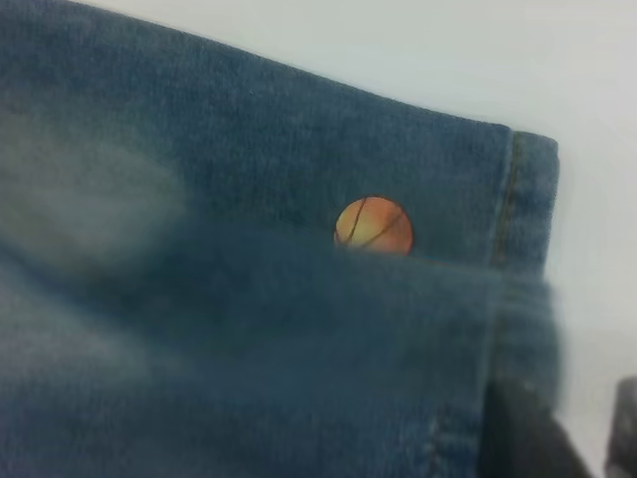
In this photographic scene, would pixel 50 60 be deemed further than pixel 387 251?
Yes

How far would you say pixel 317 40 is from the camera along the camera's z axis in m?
0.275

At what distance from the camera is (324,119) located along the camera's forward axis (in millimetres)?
261

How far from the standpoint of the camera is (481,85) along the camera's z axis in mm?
263

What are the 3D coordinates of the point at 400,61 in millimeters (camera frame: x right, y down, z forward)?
(32, -70, 269)

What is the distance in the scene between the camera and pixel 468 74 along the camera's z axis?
26.5 centimetres

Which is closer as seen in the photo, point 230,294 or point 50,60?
point 230,294

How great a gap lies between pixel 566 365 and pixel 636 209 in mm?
63

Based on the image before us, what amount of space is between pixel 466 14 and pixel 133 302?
0.172 meters

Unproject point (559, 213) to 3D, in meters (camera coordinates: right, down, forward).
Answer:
(0.087, -0.009, 0.247)

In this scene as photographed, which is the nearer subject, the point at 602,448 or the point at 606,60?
the point at 602,448

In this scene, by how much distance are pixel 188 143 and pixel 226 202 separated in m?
0.030

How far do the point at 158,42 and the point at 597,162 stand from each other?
0.585 feet

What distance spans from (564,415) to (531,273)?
4.9 centimetres

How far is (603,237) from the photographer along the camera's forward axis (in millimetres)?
244

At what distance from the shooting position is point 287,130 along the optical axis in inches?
10.29

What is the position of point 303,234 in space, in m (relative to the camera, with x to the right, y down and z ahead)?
(-0.006, -0.002, 0.250)

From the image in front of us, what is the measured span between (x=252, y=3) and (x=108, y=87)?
69mm

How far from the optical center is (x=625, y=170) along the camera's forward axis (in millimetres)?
250

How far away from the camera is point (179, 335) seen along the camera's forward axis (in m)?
0.241

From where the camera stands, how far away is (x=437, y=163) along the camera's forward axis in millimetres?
251
